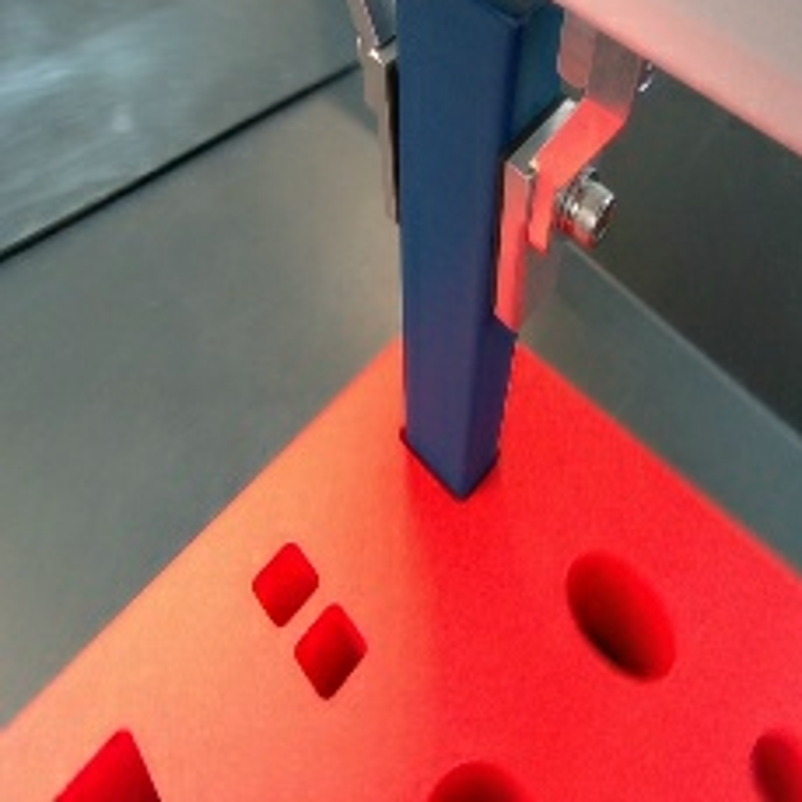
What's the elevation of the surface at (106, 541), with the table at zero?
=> 0.000 meters
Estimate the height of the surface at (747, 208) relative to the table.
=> 0.060 meters
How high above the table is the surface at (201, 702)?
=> 0.049 meters
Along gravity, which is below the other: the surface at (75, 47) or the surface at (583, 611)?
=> the surface at (583, 611)
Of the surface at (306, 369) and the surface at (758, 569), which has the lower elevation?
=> the surface at (306, 369)
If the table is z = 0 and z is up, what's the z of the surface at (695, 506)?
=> 0.049 meters
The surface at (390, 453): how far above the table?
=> 0.049 meters
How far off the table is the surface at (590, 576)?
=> 0.040 meters
